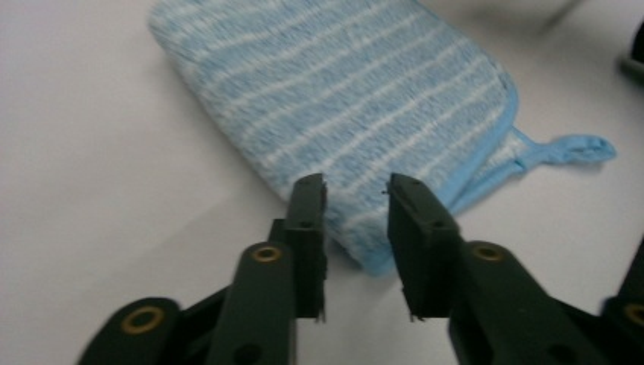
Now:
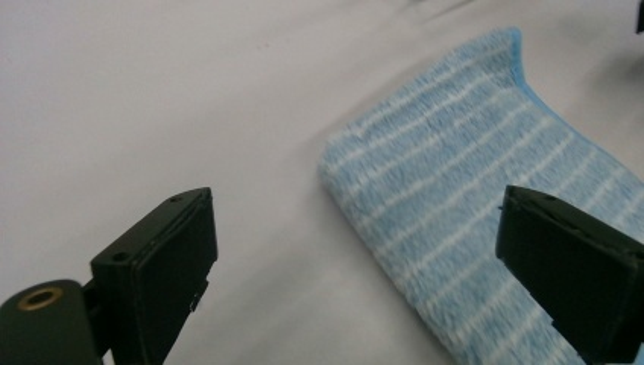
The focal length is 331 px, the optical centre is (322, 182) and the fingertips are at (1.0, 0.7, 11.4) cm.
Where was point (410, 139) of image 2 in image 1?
[249, 0]
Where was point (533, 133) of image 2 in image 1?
[382, 5]
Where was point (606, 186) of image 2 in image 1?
[449, 51]
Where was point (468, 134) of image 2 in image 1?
[312, 1]
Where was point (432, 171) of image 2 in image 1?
[266, 26]
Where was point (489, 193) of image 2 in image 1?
[329, 52]
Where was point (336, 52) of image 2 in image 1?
out of view
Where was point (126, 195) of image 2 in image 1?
out of view
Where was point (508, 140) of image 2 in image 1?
[354, 8]
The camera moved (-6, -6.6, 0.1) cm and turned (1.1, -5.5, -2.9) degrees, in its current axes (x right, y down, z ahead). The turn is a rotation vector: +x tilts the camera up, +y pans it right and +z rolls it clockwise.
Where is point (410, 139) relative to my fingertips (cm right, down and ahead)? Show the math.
Match in image 1: (249, 0)
Lens distortion: small
With the camera's turn undone = (249, 0) rotated by (-1.1, 5.5, 2.9) degrees = (291, 8)
Parallax in y = 8 − 139 = -131 px
Pixels from centre = 8 − 182 = -174 px
Depth = (focal length × move down − pixels from centre × move ahead) / parallax = (331 × (-6.6) − (-174) × 0.1) / (-131) = (-2184.6 − (-17.4)) / (-131) = -2167.2 / (-131) = 16.5 cm
Right of the camera = (x − centre x) × depth / focal length = (410 − 322) × 16.5 / 331 = 4.4 cm
Down from the camera = (y − centre y) × depth / focal length = (139 − 182) × 16.5 / 331 = -2.1 cm
From the fingertips = (right, down, depth) − fingertips = (4.4, -2.1, 16.5) − (1.0, 0.7, 11.4) = (3.4, -2.8, 5.1) cm
Between the fingers? no
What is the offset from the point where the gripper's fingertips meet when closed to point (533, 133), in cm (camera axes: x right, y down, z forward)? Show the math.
Match in image 1: (382, 5)
Lens distortion: small
With the camera's turn undone = (382, 5) rotated by (-1.1, 5.5, 2.9) degrees = (424, 13)
Parallax in y = 13 − 133 = -120 px
Pixels from centre = 13 − 182 = -169 px
Depth = (focal length × move down − pixels from centre × move ahead) / parallax = (331 × (-6.6) − (-169) × 0.1) / (-120) = (-2184.6 − (-16.9)) / (-120) = -2167.7 / (-120) = 18.1 cm
Right of the camera = (x − centre x) × depth / focal length = (533 − 322) × 18.1 / 331 = 11.5 cm
Down from the camera = (y − centre y) × depth / focal length = (133 − 182) × 18.1 / 331 = -2.7 cm
From the fingertips = (right, down, depth) − fingertips = (11.5, -2.7, 18.1) − (1.0, 0.7, 11.4) = (10.5, -3.4, 6.7) cm
Between the fingers? no
